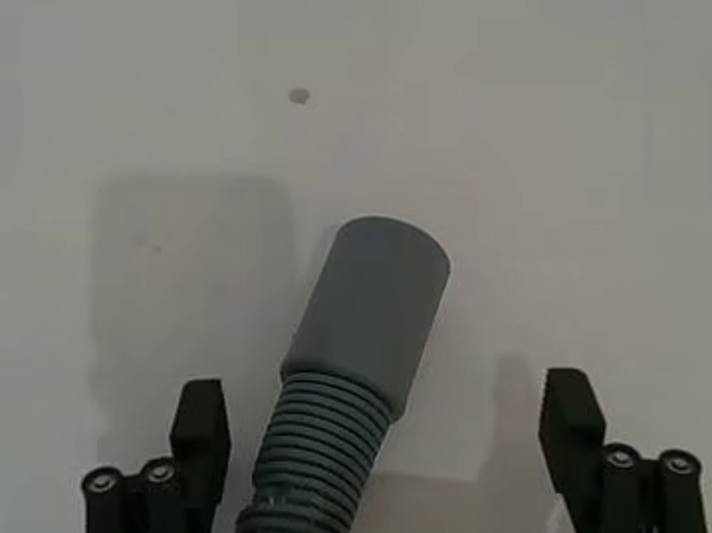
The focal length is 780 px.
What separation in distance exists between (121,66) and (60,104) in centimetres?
2.1

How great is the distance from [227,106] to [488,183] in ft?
0.253

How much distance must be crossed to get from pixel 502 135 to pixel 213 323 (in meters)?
0.101

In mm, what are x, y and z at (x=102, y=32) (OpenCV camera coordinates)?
(-74, -68, 229)

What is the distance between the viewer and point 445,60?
23.9cm

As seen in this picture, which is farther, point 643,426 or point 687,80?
point 687,80

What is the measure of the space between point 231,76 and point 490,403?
0.388ft

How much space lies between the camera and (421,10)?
0.807ft

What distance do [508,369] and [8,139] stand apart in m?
0.145

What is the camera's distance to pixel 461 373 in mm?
193

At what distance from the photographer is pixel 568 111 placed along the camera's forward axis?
0.236 m

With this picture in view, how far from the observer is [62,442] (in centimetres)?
17.5

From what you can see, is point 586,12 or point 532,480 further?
point 586,12

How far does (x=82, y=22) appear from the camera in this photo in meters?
0.230

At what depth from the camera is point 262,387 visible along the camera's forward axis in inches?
7.27

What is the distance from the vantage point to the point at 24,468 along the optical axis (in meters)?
0.172

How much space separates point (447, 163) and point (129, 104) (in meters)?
0.091

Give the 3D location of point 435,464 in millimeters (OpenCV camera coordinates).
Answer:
(18, 46, 180)

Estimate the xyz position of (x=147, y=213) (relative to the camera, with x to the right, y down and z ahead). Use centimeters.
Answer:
(-5.5, -1.4, 20.5)

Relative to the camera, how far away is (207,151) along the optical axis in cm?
21.5

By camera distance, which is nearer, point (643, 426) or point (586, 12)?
point (643, 426)
